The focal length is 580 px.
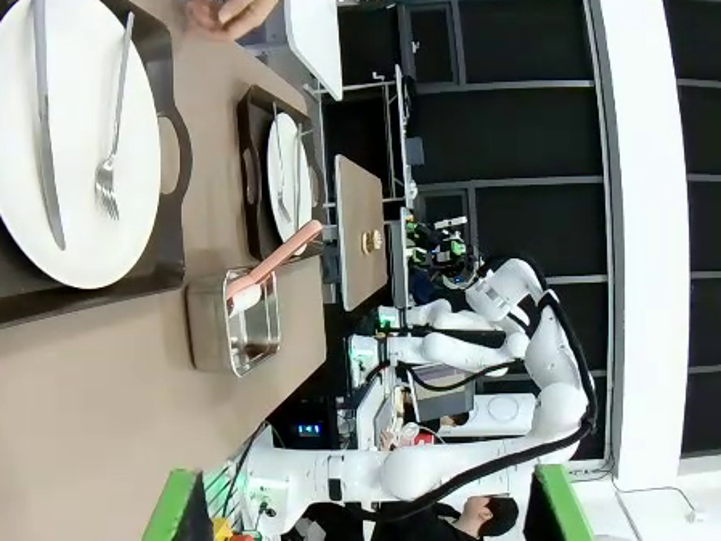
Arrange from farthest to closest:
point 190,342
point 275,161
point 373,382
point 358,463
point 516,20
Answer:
point 516,20 > point 373,382 > point 358,463 > point 275,161 > point 190,342

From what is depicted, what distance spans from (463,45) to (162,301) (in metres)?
4.376

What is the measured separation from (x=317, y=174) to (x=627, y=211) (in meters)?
3.488

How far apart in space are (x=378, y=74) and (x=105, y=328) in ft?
13.778

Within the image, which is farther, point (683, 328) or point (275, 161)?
point (683, 328)

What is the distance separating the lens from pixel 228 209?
31.31 inches

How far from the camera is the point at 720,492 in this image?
3729 millimetres

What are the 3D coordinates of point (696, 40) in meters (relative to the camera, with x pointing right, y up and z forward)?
(2.688, 1.910, 3.930)

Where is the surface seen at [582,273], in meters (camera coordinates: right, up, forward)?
(1.751, -0.006, 4.394)

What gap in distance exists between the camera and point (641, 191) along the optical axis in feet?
13.314

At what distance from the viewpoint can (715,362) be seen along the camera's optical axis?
4112 millimetres

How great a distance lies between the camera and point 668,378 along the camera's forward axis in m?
4.114

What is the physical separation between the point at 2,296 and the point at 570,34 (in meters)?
4.786

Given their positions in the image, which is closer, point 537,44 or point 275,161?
point 275,161

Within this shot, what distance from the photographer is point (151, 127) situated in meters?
0.549

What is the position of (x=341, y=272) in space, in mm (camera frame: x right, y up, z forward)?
(-69, -5, 2095)

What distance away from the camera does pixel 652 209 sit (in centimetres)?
405.3

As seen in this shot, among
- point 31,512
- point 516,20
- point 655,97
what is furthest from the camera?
point 516,20

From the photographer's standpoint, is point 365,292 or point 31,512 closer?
point 31,512

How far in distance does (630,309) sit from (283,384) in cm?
382.9

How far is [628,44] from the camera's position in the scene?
400.3 centimetres

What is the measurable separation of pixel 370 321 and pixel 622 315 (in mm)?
2659

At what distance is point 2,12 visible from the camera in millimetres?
355
